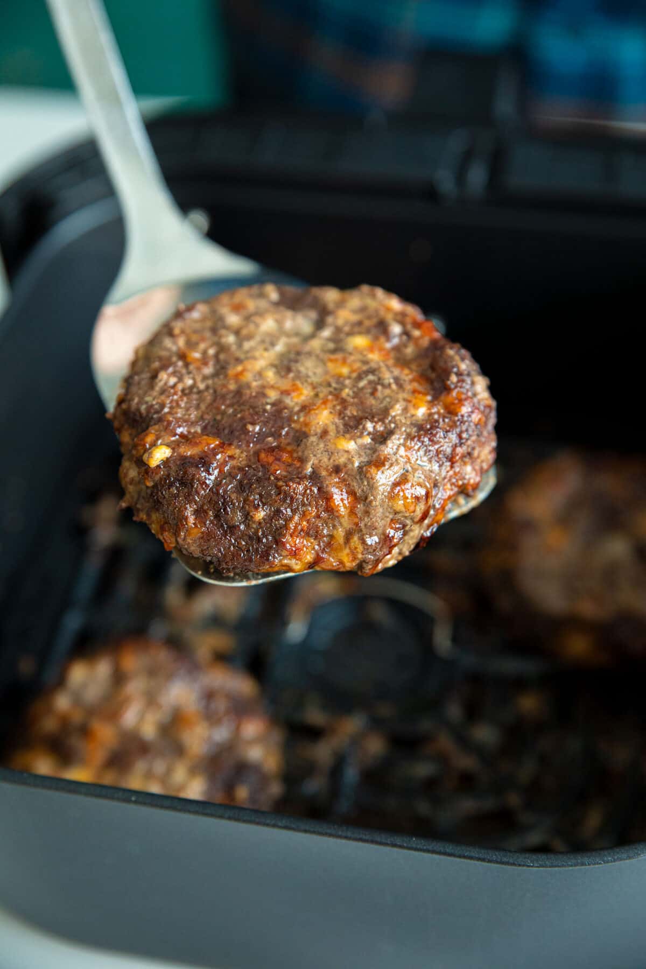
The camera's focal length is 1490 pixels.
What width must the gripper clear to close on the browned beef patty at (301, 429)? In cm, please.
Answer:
approximately 9.7 cm
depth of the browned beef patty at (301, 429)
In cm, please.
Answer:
approximately 38.4 cm
